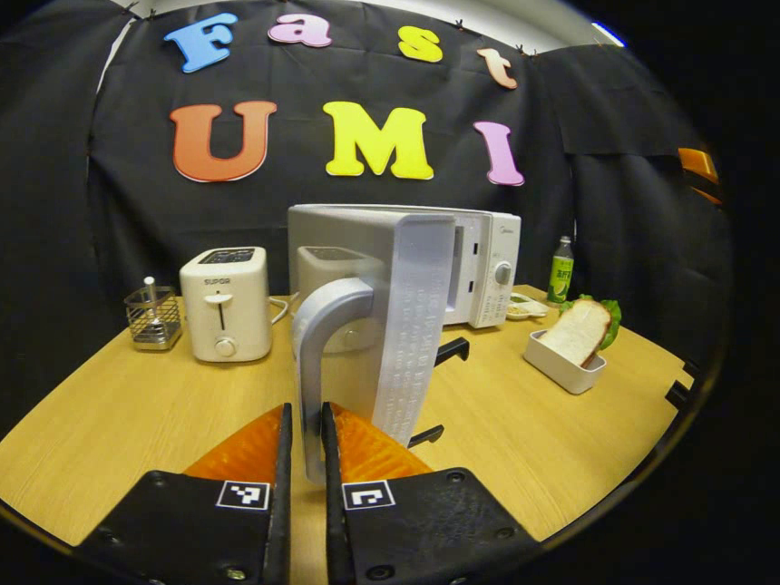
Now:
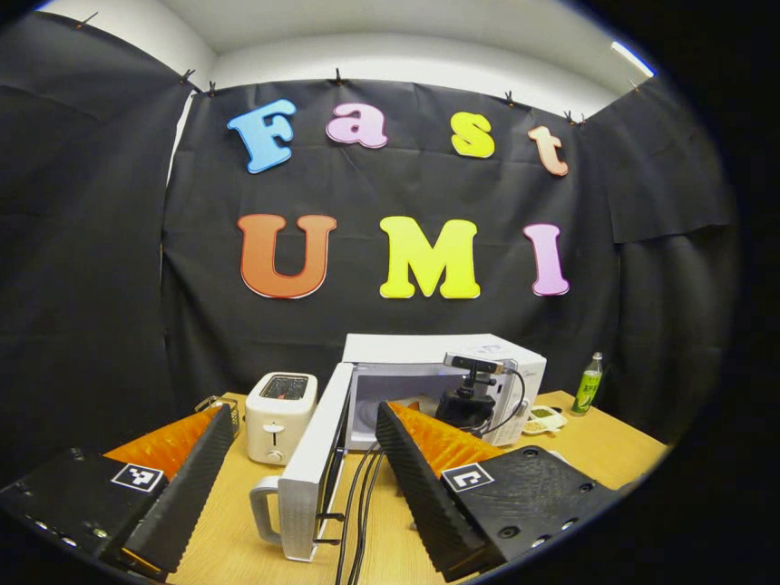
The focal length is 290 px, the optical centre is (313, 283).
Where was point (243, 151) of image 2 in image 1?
[179, 55]
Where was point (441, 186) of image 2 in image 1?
[387, 80]
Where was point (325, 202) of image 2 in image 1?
[264, 91]
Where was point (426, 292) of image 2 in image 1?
[376, 170]
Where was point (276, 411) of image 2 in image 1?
[219, 273]
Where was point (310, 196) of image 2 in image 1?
[249, 86]
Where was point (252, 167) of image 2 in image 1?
[187, 67]
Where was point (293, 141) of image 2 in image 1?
[232, 44]
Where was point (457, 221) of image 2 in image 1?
[405, 109]
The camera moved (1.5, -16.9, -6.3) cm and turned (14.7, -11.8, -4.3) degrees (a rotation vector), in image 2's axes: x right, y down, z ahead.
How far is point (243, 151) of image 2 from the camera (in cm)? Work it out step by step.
Match in image 1: (179, 55)
Lens distortion: too large to triangulate
Depth ≈ 93.5 cm
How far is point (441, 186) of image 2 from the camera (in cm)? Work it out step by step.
Match in image 1: (387, 80)
Lens distortion: too large to triangulate
Depth ≈ 87.5 cm
